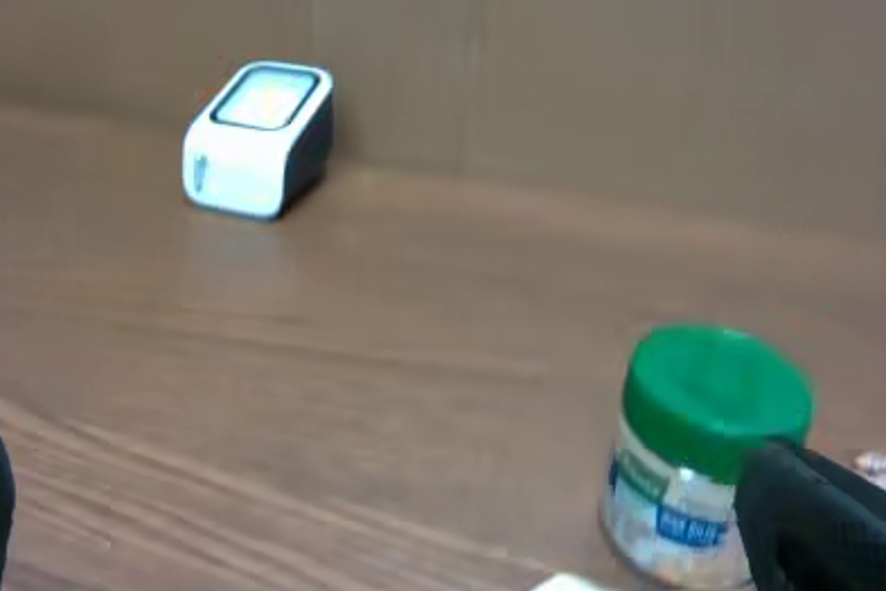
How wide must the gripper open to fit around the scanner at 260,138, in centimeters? 11.8 centimeters
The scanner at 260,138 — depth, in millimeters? 548 millimeters
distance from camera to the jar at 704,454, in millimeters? 250 millimeters
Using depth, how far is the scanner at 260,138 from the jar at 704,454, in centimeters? 38.6 centimeters
